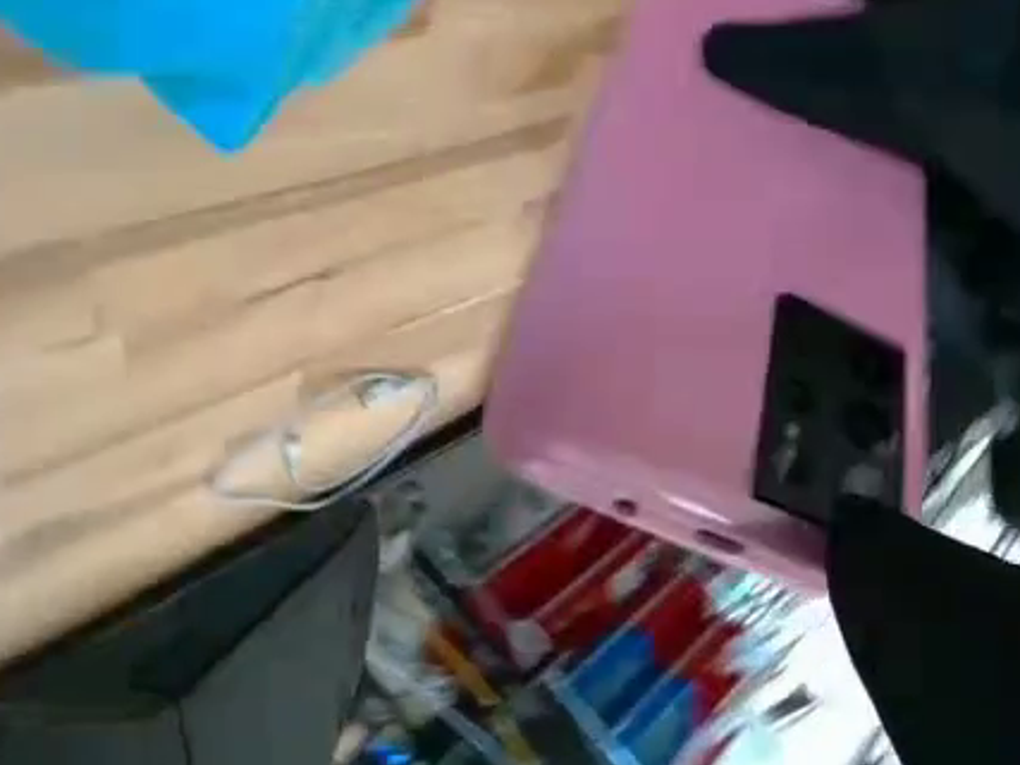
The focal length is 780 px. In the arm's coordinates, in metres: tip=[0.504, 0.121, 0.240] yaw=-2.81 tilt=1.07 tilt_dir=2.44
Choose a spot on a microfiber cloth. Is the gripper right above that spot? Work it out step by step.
Microfiber cloth: pixel (96, 27)
Spot straight below the gripper: (545, 465)
Offset right in the image ≈ 0.005 m (measured in the arm's xy plane; from this camera angle, the point appears left of the landing spot)
Offset up in the image ≈ -0.055 m (measured in the arm's xy plane; from this camera angle, the point appears above the landing spot)
Image right, in the arm's axes = (cos(yaw), sin(yaw)) = (cos(-2.81), sin(-2.81)) = (-0.946, -0.326)
Image up, in the arm's axes = (-sin(yaw), cos(yaw)) = (0.326, -0.946)
Move = offset right × image right + offset up × image up = 0.005 × (-0.946, -0.326) + (-0.055) × (0.326, -0.946) = (-0.023, 0.050) m
Target = tip + move = (0.504, 0.121) + (-0.023, 0.050) = (0.481, 0.171) m
Distance to move = √((-0.023)² + 0.050²) = 0.055 m
Lined up (within 0.02 m)? 0.055 ≥ 0.02, so no
